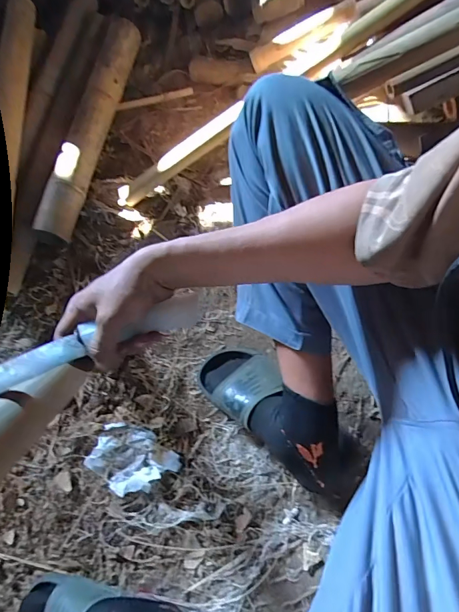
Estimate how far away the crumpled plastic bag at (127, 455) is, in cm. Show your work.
Endpoints: (103, 427), (161, 478)
Actual size ≈ 13.3 cm
Size in pixels = √((161 − 103)² + (478 − 427)²) = 77 px
Focal length ≈ 380 px
Distance = focal length × actual size / size in pixels = 380 × 13.3 / 77 = 65.6 cm
